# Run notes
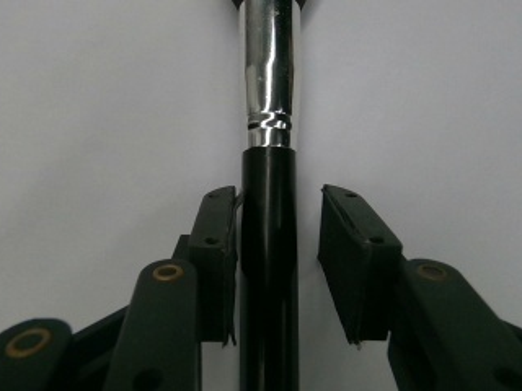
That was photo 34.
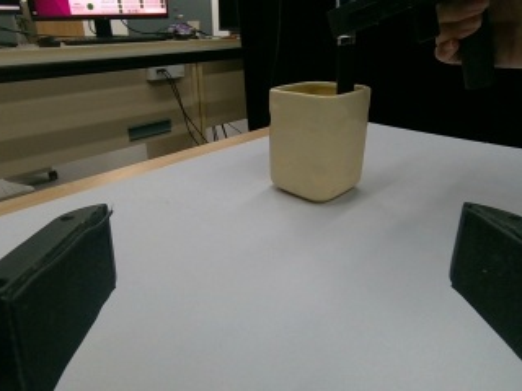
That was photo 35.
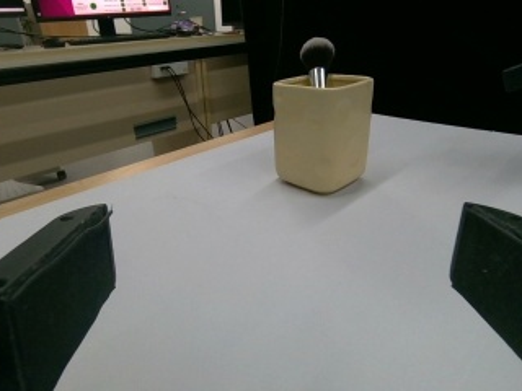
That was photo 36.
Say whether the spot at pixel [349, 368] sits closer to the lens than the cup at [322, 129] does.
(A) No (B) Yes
(B)
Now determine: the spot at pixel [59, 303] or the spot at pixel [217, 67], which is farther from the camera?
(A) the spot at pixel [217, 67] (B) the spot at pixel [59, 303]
(A)
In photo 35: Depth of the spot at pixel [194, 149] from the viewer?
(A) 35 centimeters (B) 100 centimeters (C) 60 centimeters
(C)
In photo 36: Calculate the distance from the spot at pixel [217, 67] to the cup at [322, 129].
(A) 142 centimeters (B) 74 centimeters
(A)
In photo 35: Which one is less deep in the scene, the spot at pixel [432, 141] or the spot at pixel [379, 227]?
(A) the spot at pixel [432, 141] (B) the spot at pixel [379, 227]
(B)
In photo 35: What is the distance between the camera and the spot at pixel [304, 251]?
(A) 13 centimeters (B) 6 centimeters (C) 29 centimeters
(C)
